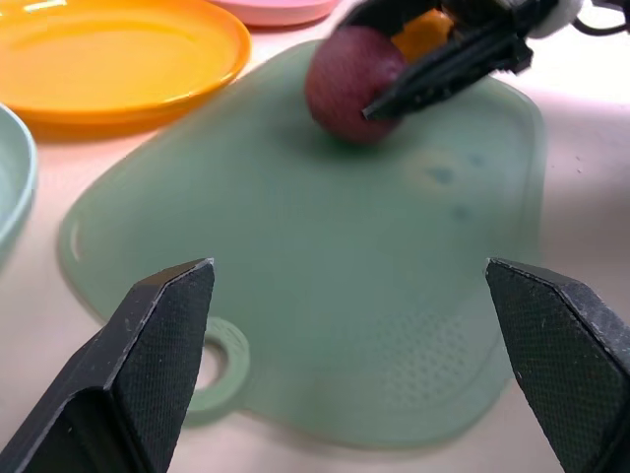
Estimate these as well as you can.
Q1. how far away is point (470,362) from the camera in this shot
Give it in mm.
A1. 146 millimeters

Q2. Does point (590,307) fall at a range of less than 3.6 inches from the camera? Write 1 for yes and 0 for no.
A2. 1

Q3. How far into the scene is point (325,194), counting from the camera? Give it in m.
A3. 0.204 meters

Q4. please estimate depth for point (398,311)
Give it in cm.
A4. 15.9 centimeters

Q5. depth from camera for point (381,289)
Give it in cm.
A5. 16.6 centimeters

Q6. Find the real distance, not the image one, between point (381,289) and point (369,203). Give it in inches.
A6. 2.1 inches

